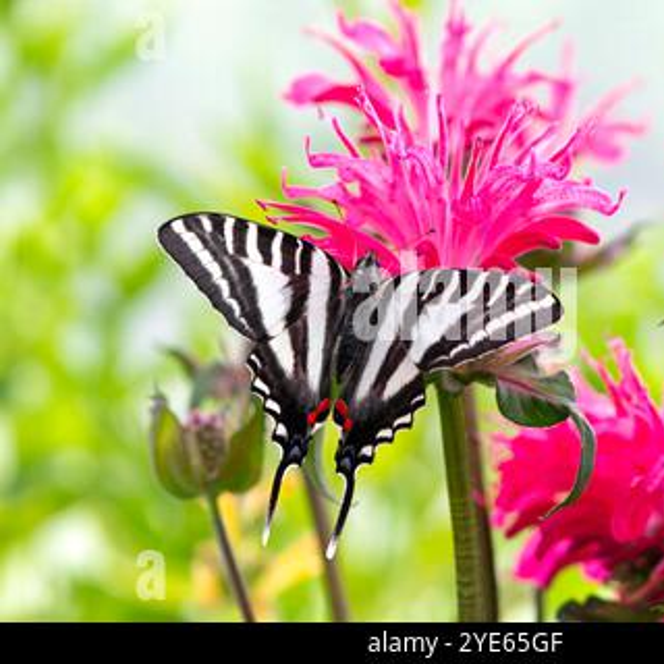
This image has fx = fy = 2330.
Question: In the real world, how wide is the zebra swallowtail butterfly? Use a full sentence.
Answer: The span of the zebra swallowtail butterfly from edge to edge is 0.068 meters.

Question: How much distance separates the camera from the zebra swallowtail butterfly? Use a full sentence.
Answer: The z-distance from the camera to the zebra swallowtail butterfly is 0.403 meters.

